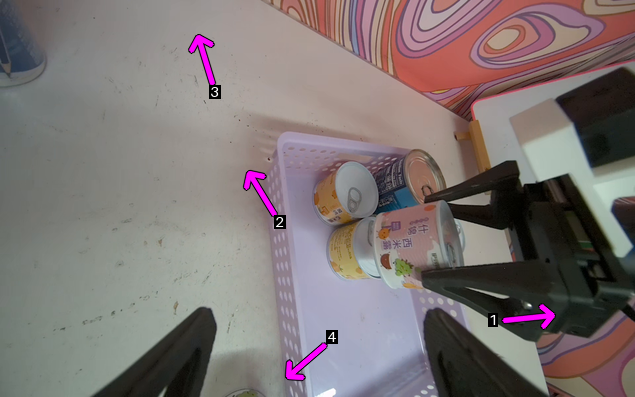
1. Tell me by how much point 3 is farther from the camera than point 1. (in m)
0.177 m
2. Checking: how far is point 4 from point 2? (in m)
0.223 m
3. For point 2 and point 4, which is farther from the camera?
point 2
